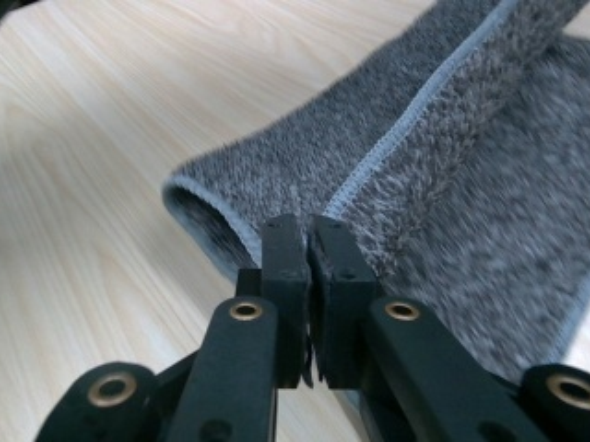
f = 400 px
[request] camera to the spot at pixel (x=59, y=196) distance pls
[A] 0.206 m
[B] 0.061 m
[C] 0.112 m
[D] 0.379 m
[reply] [A]
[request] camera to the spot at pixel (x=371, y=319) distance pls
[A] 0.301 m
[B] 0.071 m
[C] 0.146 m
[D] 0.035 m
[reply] [B]
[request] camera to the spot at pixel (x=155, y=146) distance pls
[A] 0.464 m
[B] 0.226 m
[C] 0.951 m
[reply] [B]
